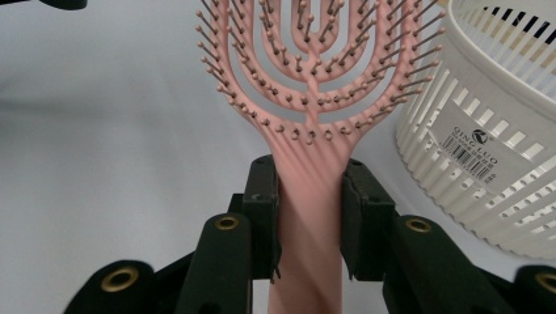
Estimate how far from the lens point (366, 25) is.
roughly 7.7 centimetres
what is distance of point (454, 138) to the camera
roughly 15.8 centimetres
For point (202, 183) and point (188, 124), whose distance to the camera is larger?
point (188, 124)
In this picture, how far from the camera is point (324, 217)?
roughly 8.0 centimetres
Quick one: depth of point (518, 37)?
roughly 20.4 centimetres
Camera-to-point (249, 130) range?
roughly 23.4 centimetres
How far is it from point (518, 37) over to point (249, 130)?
roughly 20.9 centimetres
